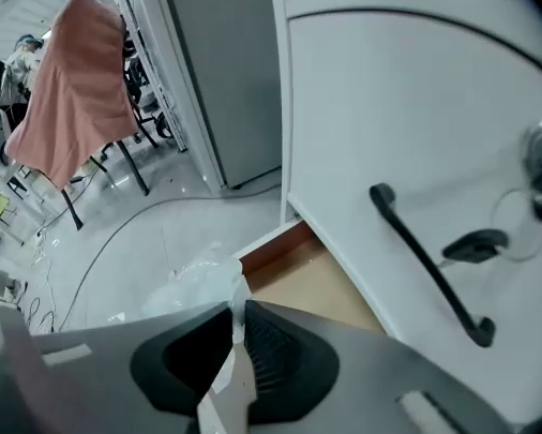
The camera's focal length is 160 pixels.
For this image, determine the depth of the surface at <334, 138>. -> I'd say 11.1 cm.
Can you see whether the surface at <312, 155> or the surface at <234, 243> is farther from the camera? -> The surface at <234, 243> lies farther out.
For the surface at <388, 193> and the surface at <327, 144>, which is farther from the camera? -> Probably the surface at <327, 144>.
